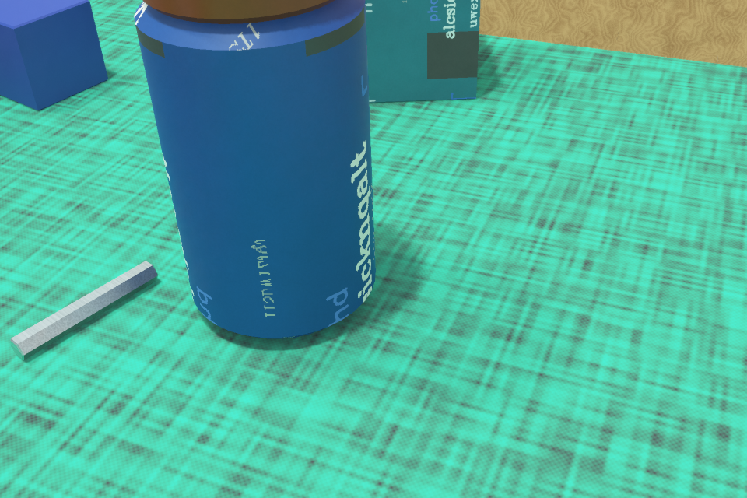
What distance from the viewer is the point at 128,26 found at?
500 millimetres

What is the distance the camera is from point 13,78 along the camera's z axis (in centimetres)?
40.8

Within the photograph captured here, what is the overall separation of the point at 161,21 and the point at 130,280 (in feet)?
0.35

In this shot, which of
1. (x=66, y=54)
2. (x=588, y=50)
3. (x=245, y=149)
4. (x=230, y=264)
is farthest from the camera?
(x=588, y=50)

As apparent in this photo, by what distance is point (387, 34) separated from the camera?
0.39 m

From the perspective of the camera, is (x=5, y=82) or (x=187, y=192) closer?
(x=187, y=192)

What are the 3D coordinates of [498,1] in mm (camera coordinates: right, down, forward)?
(118, -233, 778)

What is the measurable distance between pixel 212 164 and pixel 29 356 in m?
0.10

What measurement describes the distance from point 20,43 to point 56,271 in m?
0.14

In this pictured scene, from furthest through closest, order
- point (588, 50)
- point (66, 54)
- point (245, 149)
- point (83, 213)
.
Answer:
1. point (588, 50)
2. point (66, 54)
3. point (83, 213)
4. point (245, 149)

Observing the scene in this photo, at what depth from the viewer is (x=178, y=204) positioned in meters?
0.25

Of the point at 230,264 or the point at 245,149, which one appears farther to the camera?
the point at 230,264

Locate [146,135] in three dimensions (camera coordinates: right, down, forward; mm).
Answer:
(-106, -53, 386)

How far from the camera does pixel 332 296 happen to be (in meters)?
0.26

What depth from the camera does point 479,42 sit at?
46.3 cm

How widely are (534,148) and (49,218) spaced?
207 millimetres

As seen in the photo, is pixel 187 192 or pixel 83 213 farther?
pixel 83 213

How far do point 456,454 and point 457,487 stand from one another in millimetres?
11

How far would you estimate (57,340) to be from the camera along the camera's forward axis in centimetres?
27.2

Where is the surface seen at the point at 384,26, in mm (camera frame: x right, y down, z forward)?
(5, -103, 383)

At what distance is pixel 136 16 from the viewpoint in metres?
0.22

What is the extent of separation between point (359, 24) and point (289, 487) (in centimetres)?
12.6

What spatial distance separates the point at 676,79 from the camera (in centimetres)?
41.7
